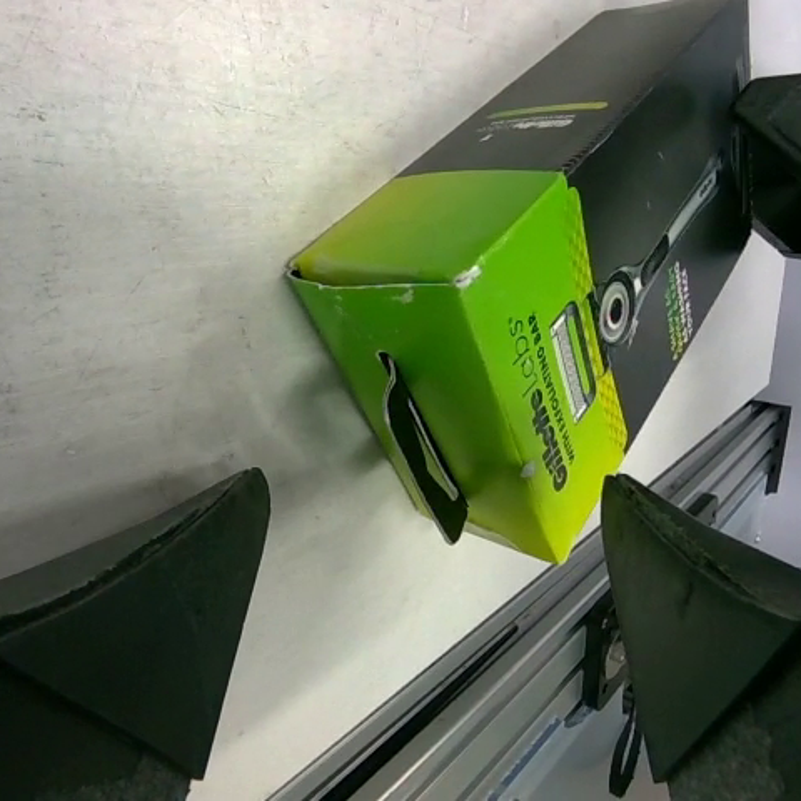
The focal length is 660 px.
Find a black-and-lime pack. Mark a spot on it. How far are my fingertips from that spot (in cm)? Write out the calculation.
Where the fingertips would meet: pixel (436, 483), depth ≈ 14.9 cm
Black-and-lime pack: pixel (508, 304), depth ≈ 14.3 cm
Forward = object depth - fingertip depth = 14.3 - 14.9 = -0.6 cm
Right of the fingertips ≈ 1.6 cm
Down from the fingertips ≈ -4.0 cm
Straight-line distance = √(forward² + right² + down²) = √((-0.6)² + 1.6² + (-4.0)²) = 4.3 cm
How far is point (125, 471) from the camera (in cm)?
13.6
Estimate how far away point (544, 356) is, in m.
0.160
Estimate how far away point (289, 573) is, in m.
0.178
